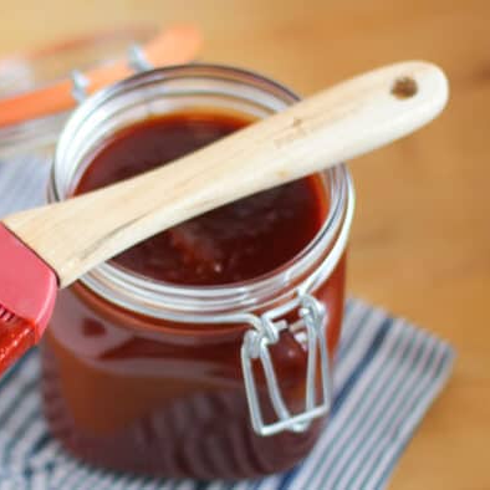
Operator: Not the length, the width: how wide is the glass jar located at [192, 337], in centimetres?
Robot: roughly 9.3 centimetres
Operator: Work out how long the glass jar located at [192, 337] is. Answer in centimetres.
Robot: Around 13.1 centimetres long.
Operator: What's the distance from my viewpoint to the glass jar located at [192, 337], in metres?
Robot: Maybe 0.627 metres.
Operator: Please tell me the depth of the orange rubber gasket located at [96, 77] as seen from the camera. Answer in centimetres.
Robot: Around 73.9 centimetres.
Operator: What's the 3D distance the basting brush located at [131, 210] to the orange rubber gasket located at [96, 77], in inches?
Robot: I get 5.3 inches.
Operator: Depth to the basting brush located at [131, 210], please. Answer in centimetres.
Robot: It's about 61.3 centimetres away.
